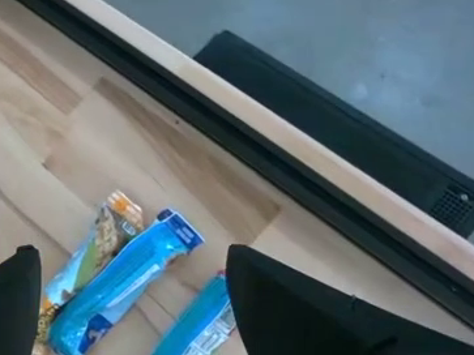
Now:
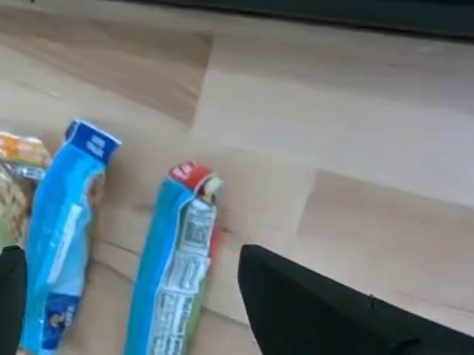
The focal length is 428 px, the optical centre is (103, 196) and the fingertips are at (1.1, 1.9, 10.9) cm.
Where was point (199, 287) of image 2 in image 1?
[211, 352]
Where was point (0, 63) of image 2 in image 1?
[132, 144]
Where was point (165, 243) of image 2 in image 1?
[207, 316]
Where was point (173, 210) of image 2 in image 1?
[221, 299]
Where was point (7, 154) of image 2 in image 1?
[117, 208]
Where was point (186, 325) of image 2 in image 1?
out of view
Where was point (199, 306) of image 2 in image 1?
out of view
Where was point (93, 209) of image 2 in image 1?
[163, 272]
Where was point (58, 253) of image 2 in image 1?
[126, 290]
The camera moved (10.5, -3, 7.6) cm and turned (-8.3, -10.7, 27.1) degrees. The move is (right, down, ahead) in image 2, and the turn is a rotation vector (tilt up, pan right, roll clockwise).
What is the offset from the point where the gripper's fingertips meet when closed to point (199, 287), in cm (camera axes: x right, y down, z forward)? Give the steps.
Match in image 1: (211, 352)
Lens distortion: small
Corrected for the turn = (211, 352) rotated by (8.3, 10.7, -27.1) degrees = (343, 209)
Parallax in x = 343 - 199 = 144 px
Pixels from centre = 343 - 103 = 240 px
Depth = (focal length * move right - pixels from centre * move ahead) / parallax = (428 * 10.5 - 240 * 7.6) / 144 = (4494 - 1824) / 144 = 2670 / 144 = 18.5 cm
Right of the camera = (x - centre x) * depth / focal length = (199 - 103) * 18.5 / 428 = 4.1 cm
Down from the camera = (y - centre y) * depth / focal length = (287 - 196) * 18.5 / 428 = 3.9 cm
Offset = (right, down, depth) - fingertips = (4.1, 3.9, 18.5) - (1.1, 1.9, 10.9) = (3.0, 2.0, 7.6) cm
Between the fingers? no
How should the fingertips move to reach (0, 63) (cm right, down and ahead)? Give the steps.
Match in image 1: (132, 144)
Lens distortion: small
Corrected for the turn = (132, 144) rotated by (8.3, 10.7, -27.1) degrees = (170, 52)
Parallax in x = 170 - 0 = 170 px
Pixels from centre = 170 - 103 = 67 px
Depth = (focal length * move right - pixels from centre * move ahead) / parallax = (428 * 10.5 - 67 * 7.6) / 170 = (4494 - 509.2) / 170 = 3984.8 / 170 = 23.4 cm
Right of the camera = (x - centre x) * depth / focal length = (0 - 103) * 23.4 / 428 = -5.6 cm
Down from the camera = (y - centre y) * depth / focal length = (63 - 196) * 23.4 / 428 = -7.3 cm
Offset = (right, down, depth) - fingertips = (-5.6, -7.3, 23.4) - (1.1, 1.9, 10.9) = (-6.7, -9.2, 12.5) cm
Between the fingers? no
